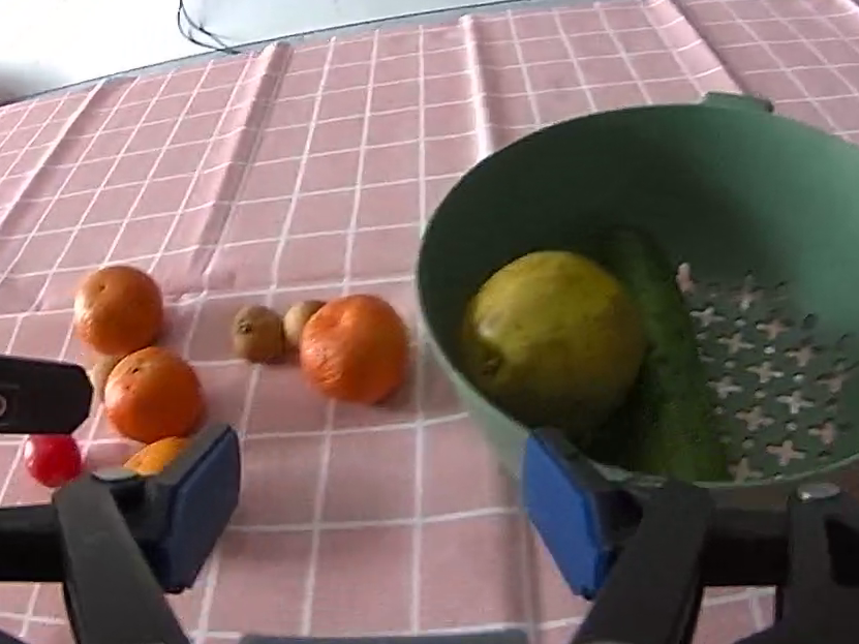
Would you mind estimating how wide the orange at (351, 353) is in centimeters? Digits only.
4.3
Could you check which is nearer to the camera, the red fruit at (53, 459) or the dark green cucumber?
dark green cucumber
Seen from the camera, which is farther off, the big yellow fruit at (552, 343) or the orange at (351, 353)?
orange
